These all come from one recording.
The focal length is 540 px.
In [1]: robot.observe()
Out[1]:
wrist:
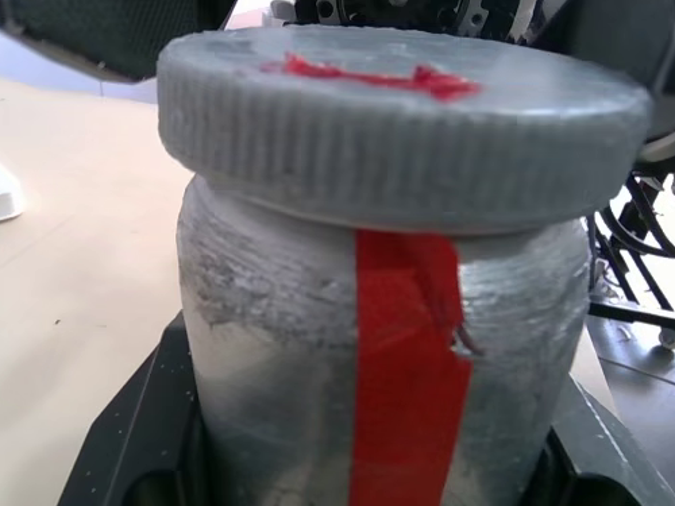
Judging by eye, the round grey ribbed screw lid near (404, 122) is 5.0 centimetres from the camera.
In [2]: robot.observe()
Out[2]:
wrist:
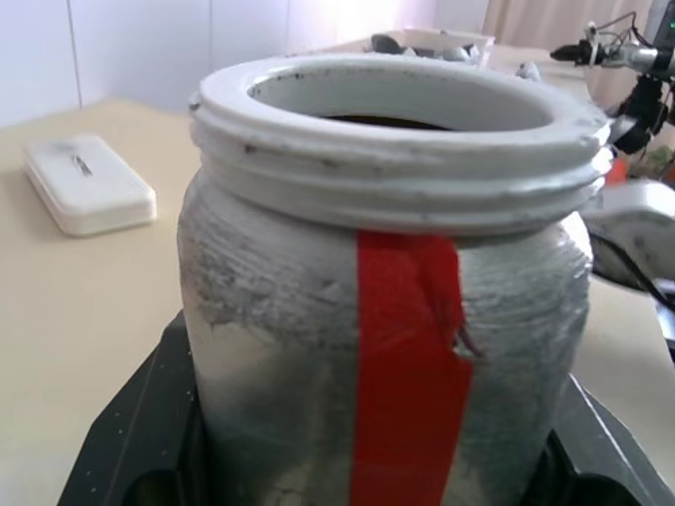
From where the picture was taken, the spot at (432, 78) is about 7.1 centimetres away.
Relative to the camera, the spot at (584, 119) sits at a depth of 6.3 centimetres.
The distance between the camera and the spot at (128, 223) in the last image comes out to 41.2 centimetres.
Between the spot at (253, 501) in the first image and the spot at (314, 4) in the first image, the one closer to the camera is the spot at (253, 501) in the first image.
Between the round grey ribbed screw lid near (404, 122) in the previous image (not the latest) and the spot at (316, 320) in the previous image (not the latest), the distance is 2.1 centimetres.
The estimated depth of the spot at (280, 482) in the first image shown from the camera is 5.7 centimetres.
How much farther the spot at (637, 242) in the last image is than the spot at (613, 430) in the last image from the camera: 24.5 centimetres.
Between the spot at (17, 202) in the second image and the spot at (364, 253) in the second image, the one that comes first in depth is the spot at (364, 253) in the second image.
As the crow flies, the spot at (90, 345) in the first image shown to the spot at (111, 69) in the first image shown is 21.1 centimetres.
